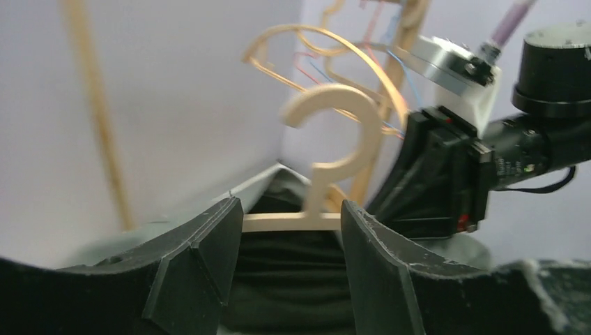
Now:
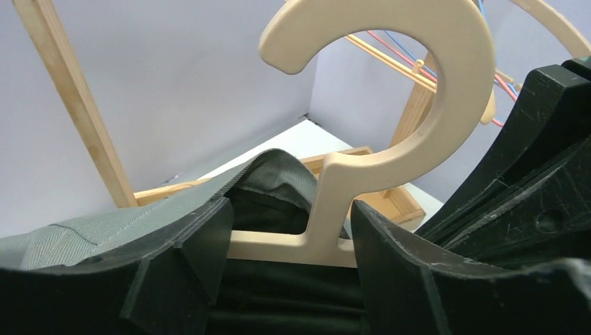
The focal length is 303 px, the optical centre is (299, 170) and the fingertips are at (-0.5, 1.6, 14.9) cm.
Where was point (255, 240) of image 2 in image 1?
[268, 217]
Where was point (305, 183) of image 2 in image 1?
[299, 187]
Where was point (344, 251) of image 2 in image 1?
[326, 219]
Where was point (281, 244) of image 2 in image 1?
[286, 218]
